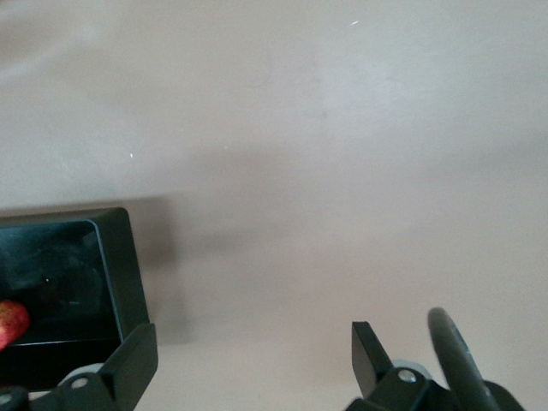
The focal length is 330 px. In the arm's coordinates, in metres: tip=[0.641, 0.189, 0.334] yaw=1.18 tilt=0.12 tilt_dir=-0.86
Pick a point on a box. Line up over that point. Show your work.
Box: pixel (120, 265)
Spot straight below the gripper: (278, 197)
Gap right in the image ≈ -0.215 m
Gap up in the image ≈ -0.081 m
Image right, in the arm's axes = (cos(yaw), sin(yaw)) = (cos(1.18), sin(1.18)) = (0.381, 0.925)
Image up, in the arm's axes = (-sin(yaw), cos(yaw)) = (-0.925, 0.381)
Move = gap right × image right + gap up × image up = -0.215 × (0.381, 0.925) + (-0.081) × (-0.925, 0.381) = (-0.007, -0.230) m
New position = tip + move = (0.641, 0.189) + (-0.007, -0.230) = (0.634, -0.041) m
Length of the move = √((-0.007)² + (-0.230)²) = 0.230 m
Already lined up (within 0.02 m)? 0.230 ≥ 0.02, so no
